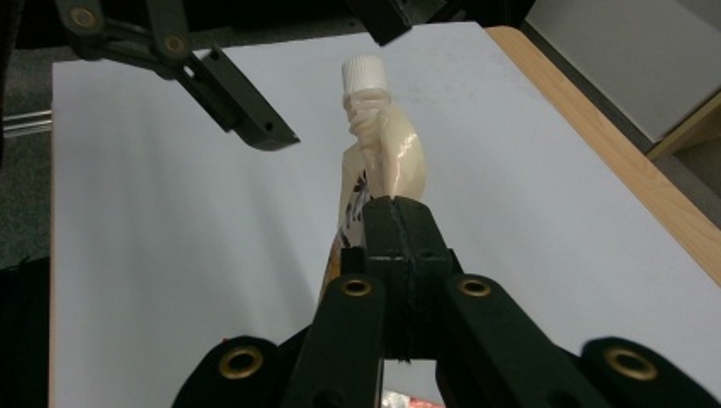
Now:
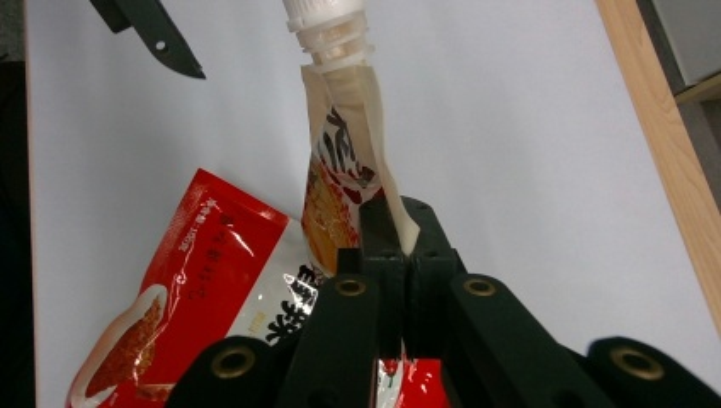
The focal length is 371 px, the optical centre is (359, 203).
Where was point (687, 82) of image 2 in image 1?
[653, 140]
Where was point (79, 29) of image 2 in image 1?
[101, 226]
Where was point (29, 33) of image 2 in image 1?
[58, 239]
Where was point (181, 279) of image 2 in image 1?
out of view
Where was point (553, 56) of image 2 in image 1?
[531, 154]
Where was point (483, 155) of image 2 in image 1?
[498, 259]
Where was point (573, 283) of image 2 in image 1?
hidden
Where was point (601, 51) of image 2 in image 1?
[571, 140]
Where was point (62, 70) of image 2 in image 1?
[86, 267]
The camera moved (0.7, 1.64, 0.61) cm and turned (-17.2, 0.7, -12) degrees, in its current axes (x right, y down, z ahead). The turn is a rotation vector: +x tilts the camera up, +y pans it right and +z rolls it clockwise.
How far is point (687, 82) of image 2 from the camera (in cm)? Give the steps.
Match in image 1: (653, 140)
Lens distortion: small
Corrected for the turn = (653, 140) rotated by (17.2, -0.7, 12) degrees = (686, 88)
Disparity in y = 88 - 82 = 6 px, too small to triangulate
Depth ≈ 118.5 cm
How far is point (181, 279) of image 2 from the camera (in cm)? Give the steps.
Match in image 1: out of view, so can't triangulate
Depth ≈ 21.9 cm
